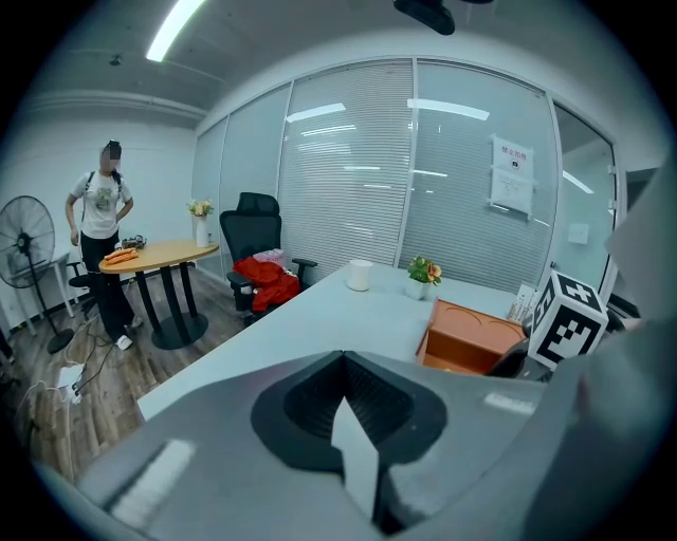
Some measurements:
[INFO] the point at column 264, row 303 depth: 856 millimeters
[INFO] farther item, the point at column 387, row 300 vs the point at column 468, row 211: The point at column 468, row 211
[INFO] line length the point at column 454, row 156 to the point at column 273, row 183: 1402 millimeters
